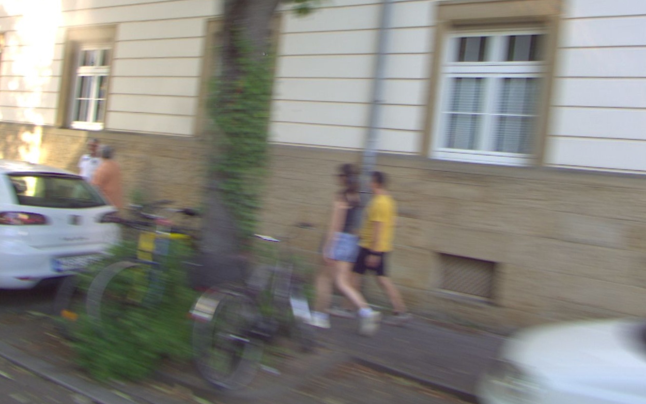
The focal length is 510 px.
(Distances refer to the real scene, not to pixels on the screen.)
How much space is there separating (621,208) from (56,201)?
237 inches

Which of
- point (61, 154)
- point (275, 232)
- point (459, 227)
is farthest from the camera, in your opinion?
point (61, 154)

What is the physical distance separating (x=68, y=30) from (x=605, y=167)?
9.91 metres

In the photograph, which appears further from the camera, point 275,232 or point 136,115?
point 136,115

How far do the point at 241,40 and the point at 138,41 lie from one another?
582 centimetres

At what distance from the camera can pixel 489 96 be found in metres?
6.47

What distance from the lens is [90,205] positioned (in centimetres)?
567

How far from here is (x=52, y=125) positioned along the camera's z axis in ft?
34.2

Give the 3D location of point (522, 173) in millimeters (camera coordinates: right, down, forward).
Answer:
(2333, -321, 6003)

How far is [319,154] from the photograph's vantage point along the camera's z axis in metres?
7.31

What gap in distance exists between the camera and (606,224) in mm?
5581

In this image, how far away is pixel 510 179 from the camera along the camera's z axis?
6.07 m

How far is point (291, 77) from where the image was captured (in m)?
7.64

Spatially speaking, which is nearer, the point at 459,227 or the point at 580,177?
the point at 580,177

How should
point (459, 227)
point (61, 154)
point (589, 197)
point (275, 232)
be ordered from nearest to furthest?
point (589, 197), point (459, 227), point (275, 232), point (61, 154)

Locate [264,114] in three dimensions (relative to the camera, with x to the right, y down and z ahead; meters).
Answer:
(-0.51, -0.75, 4.47)

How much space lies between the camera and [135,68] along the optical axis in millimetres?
9298

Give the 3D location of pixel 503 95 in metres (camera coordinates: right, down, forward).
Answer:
(2.30, -1.30, 6.48)

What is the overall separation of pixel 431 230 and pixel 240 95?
3211 mm

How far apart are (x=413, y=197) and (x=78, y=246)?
4026mm

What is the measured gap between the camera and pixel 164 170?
345 inches

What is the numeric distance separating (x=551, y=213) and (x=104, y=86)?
838 centimetres

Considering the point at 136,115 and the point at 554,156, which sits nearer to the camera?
the point at 554,156
